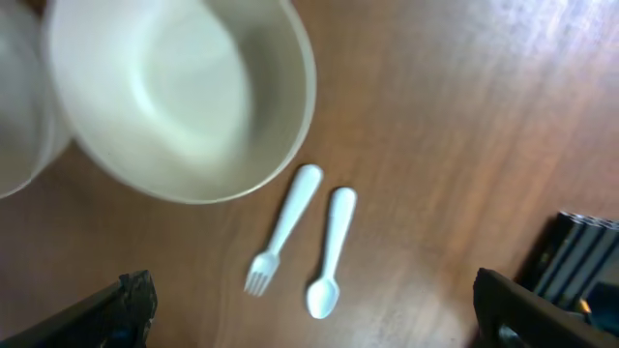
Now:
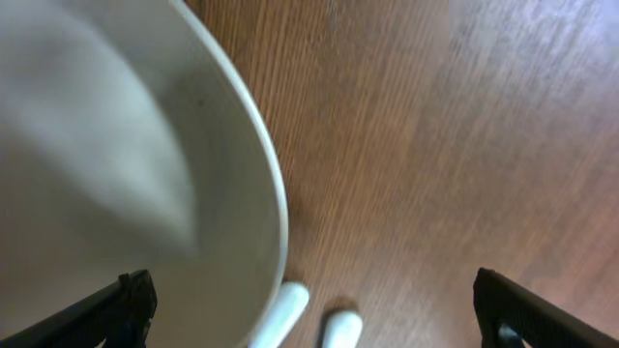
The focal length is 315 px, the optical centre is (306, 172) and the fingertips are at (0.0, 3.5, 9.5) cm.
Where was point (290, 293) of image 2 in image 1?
[310, 171]
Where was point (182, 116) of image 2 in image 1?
[251, 53]
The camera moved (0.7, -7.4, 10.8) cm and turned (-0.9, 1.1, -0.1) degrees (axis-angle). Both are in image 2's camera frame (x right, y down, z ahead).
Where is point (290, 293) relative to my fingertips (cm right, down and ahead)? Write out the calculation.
In image 1: (310, 171)
Lens distortion: small
Without the rotation = (310, 171) rotated by (0.9, -1.1, 0.1) degrees = (304, 166)
Shift in y = 166 - 293 = -127 px
Pixels from centre = 166 - 172 = -6 px
Depth = (focal length * move down - pixels from centre * move ahead) / shift = (315 * (-7.4) - (-6) * 10.8) / (-127) = (-2331 - (-64.8)) / (-127) = -2266.2 / (-127) = 17.8 cm
Right of the camera = (x - centre x) * depth / focal length = (290 - 306) * 17.8 / 315 = -0.9 cm
Down from the camera = (y - centre y) * depth / focal length = (293 - 172) * 17.8 / 315 = 6.8 cm
From the fingertips = (right, down, depth) - fingertips = (-0.9, 6.8, 17.8) - (0.0, 3.5, 9.5) = (-0.9, 3.3, 8.3) cm
Between the fingers? no
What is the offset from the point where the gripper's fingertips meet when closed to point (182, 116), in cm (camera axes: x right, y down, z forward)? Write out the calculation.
In image 1: (251, 53)
Lens distortion: small
Without the rotation = (251, 53) rotated by (0.9, -1.1, 0.1) degrees = (245, 47)
Shift in y = 47 - 116 = -69 px
Pixels from centre = 47 - 172 = -125 px
Depth = (focal length * move down - pixels from centre * move ahead) / shift = (315 * (-7.4) - (-125) * 10.8) / (-69) = (-2331 - (-1350)) / (-69) = -981 / (-69) = 14.2 cm
Right of the camera = (x - centre x) * depth / focal length = (182 - 306) * 14.2 / 315 = -5.6 cm
Down from the camera = (y - centre y) * depth / focal length = (116 - 172) * 14.2 / 315 = -2.5 cm
From the fingertips = (right, down, depth) - fingertips = (-5.6, -2.5, 14.2) - (0.0, 3.5, 9.5) = (-5.6, -6.0, 4.7) cm
Between the fingers? no
